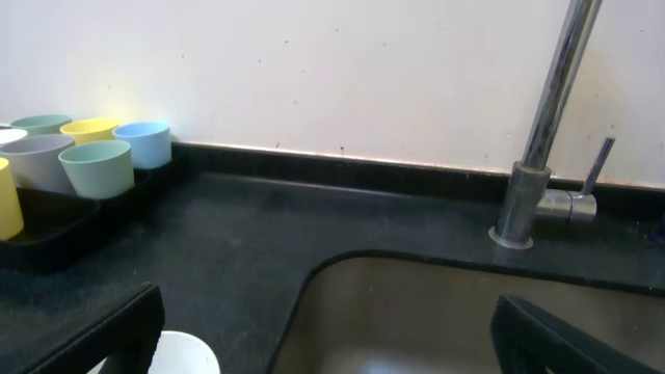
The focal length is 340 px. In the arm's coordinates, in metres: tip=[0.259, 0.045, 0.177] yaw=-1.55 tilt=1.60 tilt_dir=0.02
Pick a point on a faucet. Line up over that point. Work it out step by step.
Faucet: at (540, 135)
Going straight down, the gripper lands: below the picture
Gap right in the picture ≈ 0.205 m
Gap up in the picture ≈ 0.252 m
Picture right, in the arm's axes = (cos(yaw), sin(yaw)) = (cos(-1.55), sin(-1.55)) = (0.021, -1.000)
Picture up, in the arm's axes = (-sin(yaw), cos(yaw)) = (1.000, 0.021)
Move = gap right × picture right + gap up × picture up = 0.205 × (0.021, -1.000) + 0.252 × (1.000, 0.021) = (0.256, -0.200) m
Target = tip + move = (0.259, 0.045) + (0.256, -0.200) = (0.515, -0.155) m
Distance to move = √(0.256² + (-0.200)²) = 0.325 m
Already lined up (within 0.02 m)? 0.325 ≥ 0.02, so no
